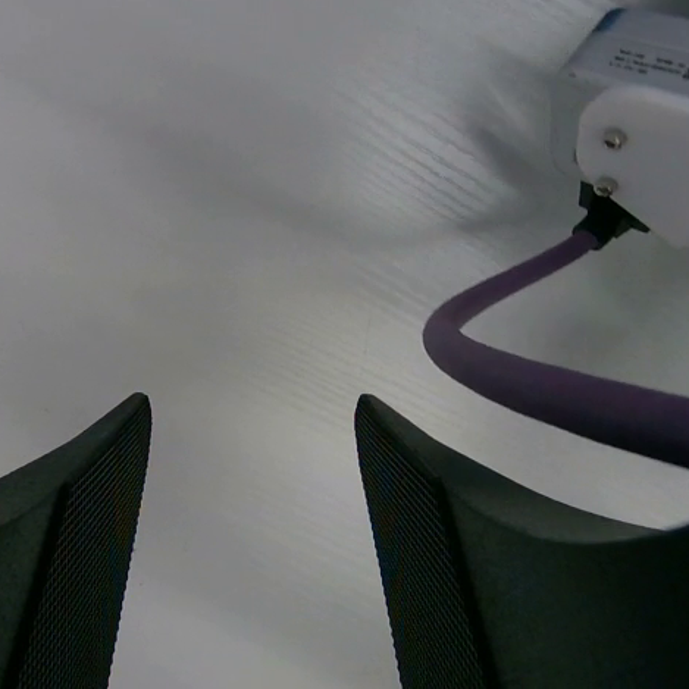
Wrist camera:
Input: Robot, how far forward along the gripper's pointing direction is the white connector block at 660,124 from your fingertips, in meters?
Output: 0.048
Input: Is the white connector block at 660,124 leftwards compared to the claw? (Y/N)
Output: N.
